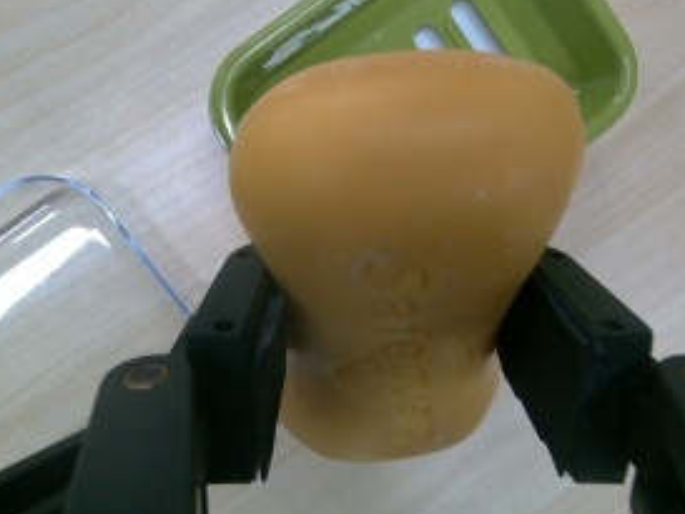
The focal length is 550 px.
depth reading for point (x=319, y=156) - 7.0 centimeters.
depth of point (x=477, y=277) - 7.9 centimeters.
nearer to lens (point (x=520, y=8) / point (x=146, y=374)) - Point (x=146, y=374).
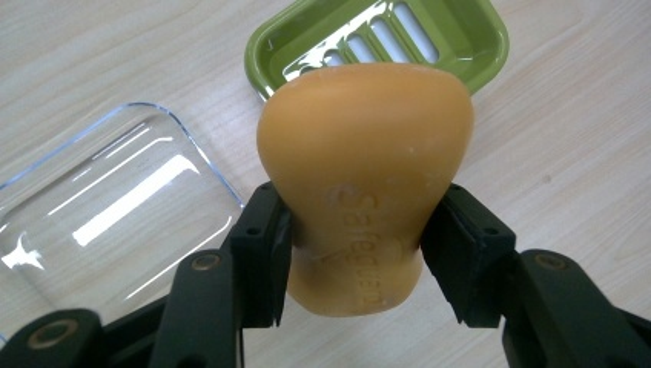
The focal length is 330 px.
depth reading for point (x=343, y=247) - 8.9 centimeters.
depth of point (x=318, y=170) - 7.4 centimeters.
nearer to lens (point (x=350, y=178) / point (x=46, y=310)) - Point (x=350, y=178).
